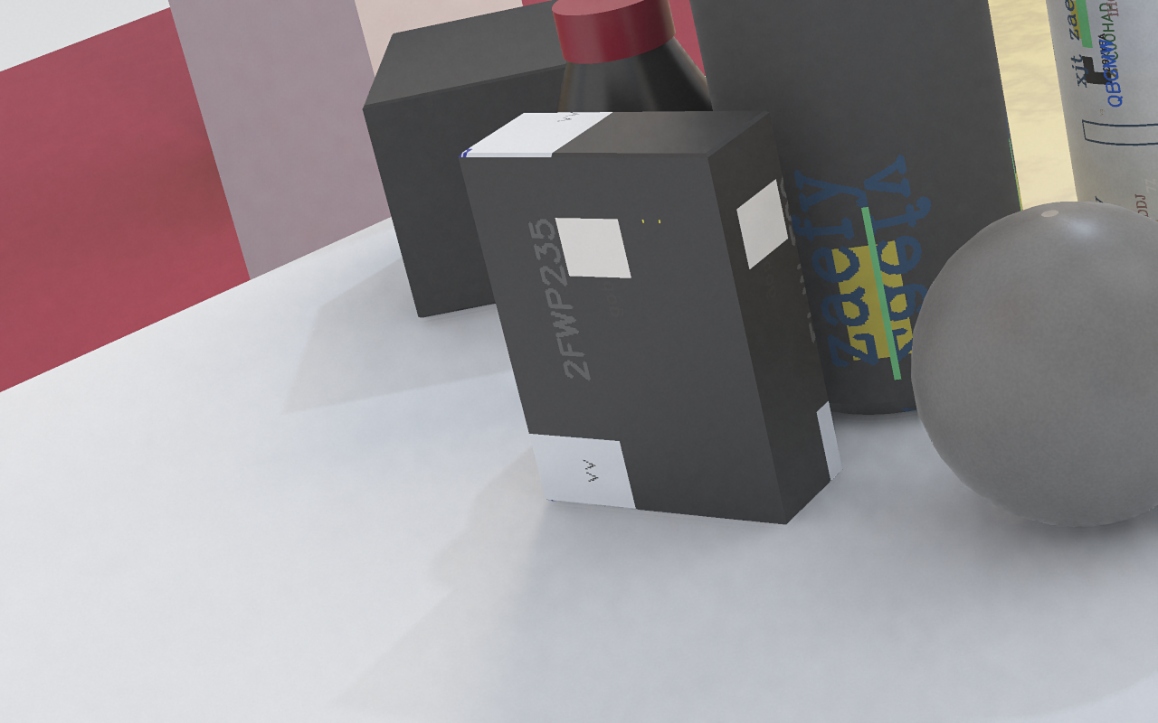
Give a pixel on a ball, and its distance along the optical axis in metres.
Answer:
(1047, 363), 0.526 metres

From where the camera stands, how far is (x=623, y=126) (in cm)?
59.5

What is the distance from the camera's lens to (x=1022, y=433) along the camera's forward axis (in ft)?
1.74

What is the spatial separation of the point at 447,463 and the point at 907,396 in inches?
4.97

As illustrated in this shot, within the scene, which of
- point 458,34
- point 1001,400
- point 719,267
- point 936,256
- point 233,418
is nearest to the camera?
point 1001,400

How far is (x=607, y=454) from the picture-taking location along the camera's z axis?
621mm

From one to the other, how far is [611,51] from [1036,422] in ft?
0.57

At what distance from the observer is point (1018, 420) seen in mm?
531

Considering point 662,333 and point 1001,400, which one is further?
point 662,333

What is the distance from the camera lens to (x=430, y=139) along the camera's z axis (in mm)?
755

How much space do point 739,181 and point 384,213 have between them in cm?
142.2

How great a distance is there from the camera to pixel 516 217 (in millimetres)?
603

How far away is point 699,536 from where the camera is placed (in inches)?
23.78

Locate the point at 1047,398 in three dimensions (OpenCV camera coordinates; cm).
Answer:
(9.7, 0.8, 52.7)

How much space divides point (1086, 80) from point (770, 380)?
0.482 feet

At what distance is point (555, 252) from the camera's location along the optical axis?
0.60 metres

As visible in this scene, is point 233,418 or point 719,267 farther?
point 233,418

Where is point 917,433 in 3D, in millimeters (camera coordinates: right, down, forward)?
(84, 18, 629)
